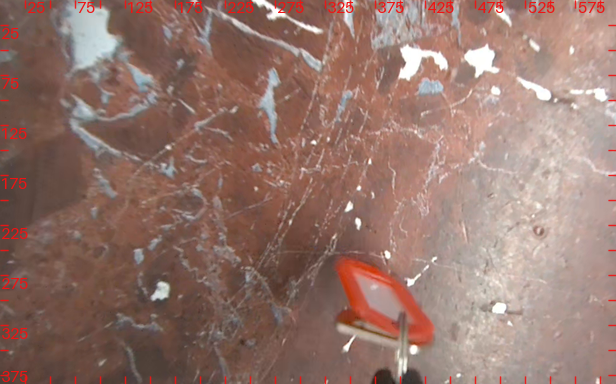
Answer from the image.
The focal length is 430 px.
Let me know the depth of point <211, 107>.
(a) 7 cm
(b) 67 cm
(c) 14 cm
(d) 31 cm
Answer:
(c) 14 cm
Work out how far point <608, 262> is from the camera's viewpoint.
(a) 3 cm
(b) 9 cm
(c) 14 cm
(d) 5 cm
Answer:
(c) 14 cm
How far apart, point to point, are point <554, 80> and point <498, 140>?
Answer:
3 cm.
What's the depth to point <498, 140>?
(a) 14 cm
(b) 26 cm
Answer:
(a) 14 cm
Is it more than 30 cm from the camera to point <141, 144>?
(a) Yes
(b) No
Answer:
(b) No
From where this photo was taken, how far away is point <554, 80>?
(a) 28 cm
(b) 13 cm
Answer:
(b) 13 cm
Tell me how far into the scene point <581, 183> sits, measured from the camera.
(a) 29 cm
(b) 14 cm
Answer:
(b) 14 cm
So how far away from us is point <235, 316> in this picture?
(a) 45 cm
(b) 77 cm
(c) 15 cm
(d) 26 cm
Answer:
(c) 15 cm
